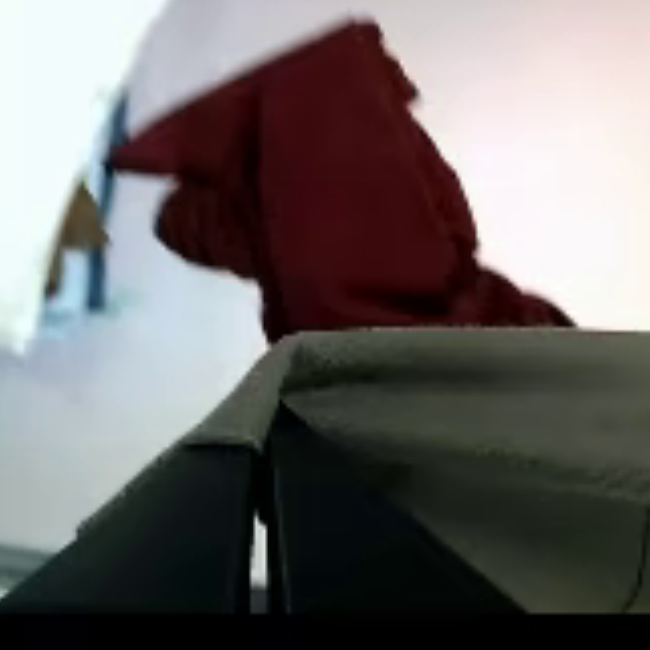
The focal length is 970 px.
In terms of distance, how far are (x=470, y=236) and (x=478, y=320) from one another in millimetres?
58

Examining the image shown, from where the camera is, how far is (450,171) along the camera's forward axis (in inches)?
25.12

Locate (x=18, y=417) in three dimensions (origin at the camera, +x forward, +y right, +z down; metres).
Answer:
(0.658, -0.211, 0.064)

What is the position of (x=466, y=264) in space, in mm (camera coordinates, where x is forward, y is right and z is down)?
(604, 87, -37)

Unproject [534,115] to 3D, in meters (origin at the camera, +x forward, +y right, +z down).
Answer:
(0.672, 0.143, -0.144)

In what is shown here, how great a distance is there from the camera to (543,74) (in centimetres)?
68.0

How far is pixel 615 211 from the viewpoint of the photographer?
2.099 ft

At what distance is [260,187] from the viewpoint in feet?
2.028

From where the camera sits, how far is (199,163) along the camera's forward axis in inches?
25.34

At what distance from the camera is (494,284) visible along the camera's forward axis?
0.610 m

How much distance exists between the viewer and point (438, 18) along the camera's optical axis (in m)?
0.708

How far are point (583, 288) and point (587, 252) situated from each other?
0.083ft

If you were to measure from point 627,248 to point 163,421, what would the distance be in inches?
12.58

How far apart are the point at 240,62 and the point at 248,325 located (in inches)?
8.21

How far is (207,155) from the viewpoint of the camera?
2.106 feet

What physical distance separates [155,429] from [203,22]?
1.060 feet

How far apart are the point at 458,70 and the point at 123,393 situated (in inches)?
12.87

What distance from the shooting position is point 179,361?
652 millimetres
